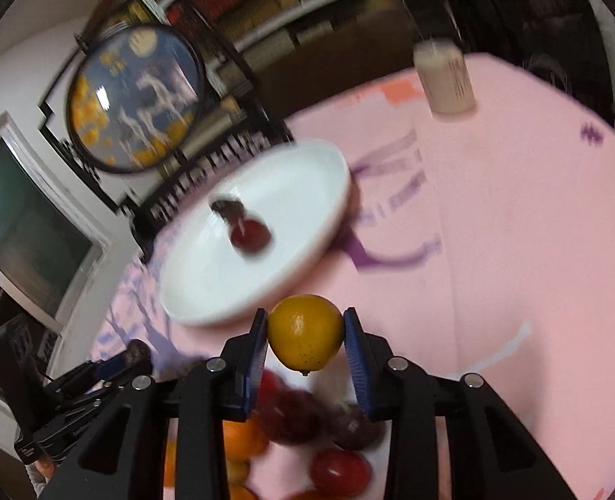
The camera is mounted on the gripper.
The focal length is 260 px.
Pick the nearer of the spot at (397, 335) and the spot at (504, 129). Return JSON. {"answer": "spot at (397, 335)"}
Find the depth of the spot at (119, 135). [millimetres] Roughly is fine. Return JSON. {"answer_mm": 359}
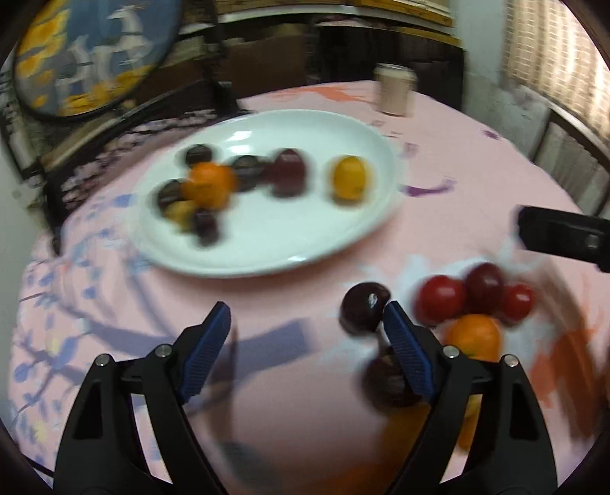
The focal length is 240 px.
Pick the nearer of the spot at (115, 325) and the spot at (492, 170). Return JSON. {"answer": "spot at (115, 325)"}
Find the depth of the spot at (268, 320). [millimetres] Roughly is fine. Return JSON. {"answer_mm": 137}
